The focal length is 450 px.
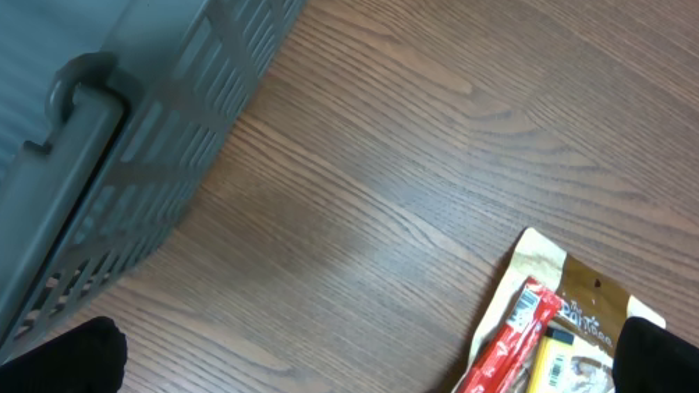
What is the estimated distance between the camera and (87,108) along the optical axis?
0.114 meters

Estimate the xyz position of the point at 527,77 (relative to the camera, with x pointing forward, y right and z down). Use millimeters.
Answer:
(390, 156, -105)

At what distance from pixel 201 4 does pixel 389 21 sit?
0.938 feet

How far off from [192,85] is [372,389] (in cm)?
30.0

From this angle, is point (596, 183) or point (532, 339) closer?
point (532, 339)

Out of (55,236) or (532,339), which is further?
(532,339)

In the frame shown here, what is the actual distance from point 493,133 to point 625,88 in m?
0.129

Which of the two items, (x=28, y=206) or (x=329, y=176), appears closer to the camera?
(x=28, y=206)

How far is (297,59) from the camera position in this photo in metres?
0.380

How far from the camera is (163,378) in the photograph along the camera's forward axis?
0.379 metres

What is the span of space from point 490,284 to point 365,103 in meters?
0.189

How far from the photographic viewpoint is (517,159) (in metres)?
0.390

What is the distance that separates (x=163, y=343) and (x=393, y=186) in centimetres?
23.1

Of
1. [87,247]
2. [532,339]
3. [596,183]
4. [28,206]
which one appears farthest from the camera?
[596,183]

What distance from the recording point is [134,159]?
171mm

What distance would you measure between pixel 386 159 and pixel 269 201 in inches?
4.11

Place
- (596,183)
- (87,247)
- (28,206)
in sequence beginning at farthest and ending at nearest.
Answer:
(596,183) > (87,247) > (28,206)

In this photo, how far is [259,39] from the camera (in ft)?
0.868

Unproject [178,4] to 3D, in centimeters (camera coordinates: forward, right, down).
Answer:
(12.4, -4.7, -5.3)

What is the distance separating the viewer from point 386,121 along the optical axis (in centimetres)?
38.4

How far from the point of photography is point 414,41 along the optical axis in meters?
0.385

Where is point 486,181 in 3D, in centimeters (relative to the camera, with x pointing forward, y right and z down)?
(38.9, 11.9, -1.3)

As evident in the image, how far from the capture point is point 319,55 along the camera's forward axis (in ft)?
1.250
